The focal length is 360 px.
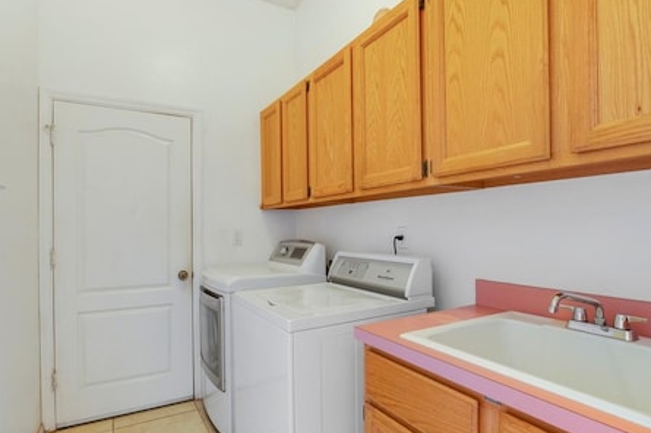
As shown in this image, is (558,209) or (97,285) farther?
(97,285)

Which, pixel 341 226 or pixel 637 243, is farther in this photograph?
pixel 341 226

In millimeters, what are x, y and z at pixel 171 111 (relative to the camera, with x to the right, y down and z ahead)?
(-1109, -744, 2671)

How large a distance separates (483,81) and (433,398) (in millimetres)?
963

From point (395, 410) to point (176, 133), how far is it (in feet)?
7.81

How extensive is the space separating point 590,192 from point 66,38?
302 cm

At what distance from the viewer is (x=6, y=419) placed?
1.42m

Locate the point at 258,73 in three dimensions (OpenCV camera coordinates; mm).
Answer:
(-549, -1149, 3029)

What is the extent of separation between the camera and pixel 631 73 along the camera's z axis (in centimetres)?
85

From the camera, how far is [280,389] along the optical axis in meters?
1.35

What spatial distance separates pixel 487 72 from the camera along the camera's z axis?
3.80 feet

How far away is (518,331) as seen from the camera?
1241mm

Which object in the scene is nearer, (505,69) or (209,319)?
(505,69)

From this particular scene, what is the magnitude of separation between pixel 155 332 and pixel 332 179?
1.71 meters

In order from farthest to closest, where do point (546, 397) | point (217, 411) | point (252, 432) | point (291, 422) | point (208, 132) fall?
point (208, 132), point (217, 411), point (252, 432), point (291, 422), point (546, 397)

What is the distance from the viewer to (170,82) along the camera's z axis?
271cm

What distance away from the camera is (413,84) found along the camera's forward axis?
1423 mm

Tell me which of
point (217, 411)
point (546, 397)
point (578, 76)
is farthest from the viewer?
point (217, 411)

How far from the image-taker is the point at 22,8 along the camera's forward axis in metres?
1.93

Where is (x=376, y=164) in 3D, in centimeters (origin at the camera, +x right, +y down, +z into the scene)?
(23, -23, 163)

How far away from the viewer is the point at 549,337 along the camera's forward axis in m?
1.16

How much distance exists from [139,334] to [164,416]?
580mm

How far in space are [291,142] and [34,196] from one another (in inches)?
61.6
